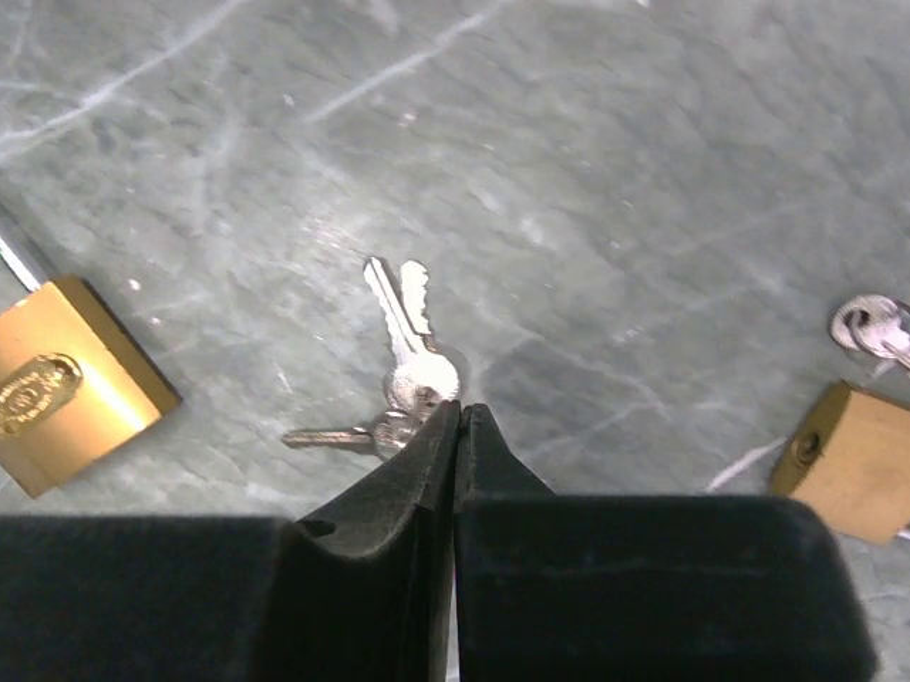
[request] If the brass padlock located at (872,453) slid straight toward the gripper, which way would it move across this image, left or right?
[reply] left
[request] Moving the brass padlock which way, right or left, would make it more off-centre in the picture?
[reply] right
